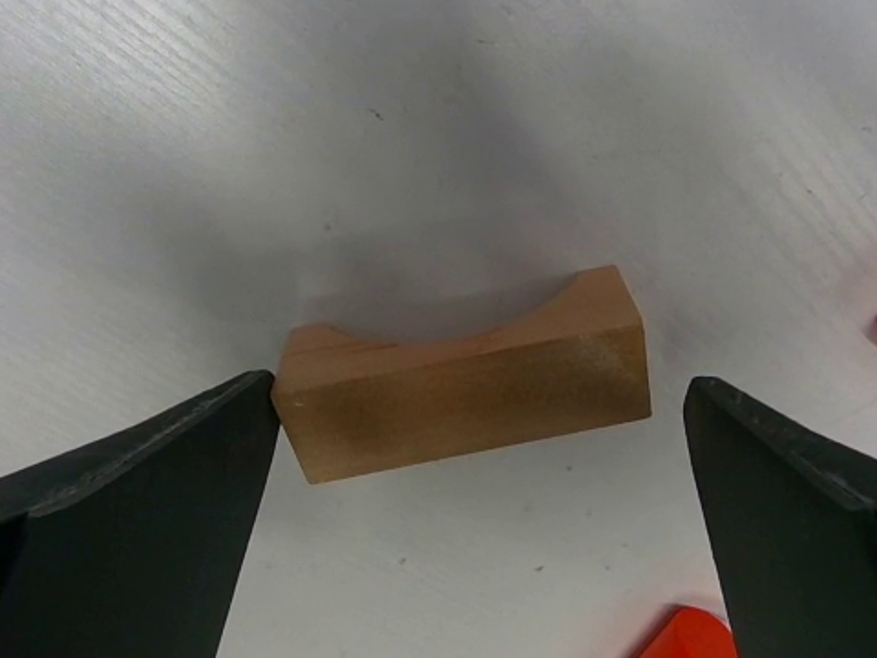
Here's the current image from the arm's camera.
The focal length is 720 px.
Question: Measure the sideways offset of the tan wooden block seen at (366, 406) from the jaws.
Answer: Left by 2.2 centimeters.

